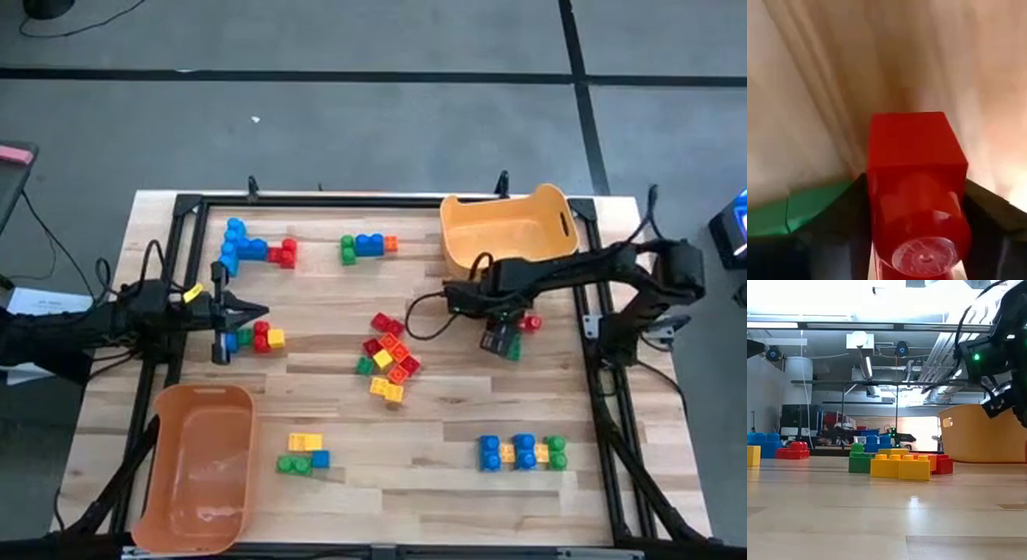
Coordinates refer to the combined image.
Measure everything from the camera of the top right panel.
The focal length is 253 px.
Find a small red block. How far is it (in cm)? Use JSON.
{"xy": [914, 175], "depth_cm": 7.9}
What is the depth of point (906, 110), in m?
0.127
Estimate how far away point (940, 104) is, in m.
0.131
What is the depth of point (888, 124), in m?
0.102
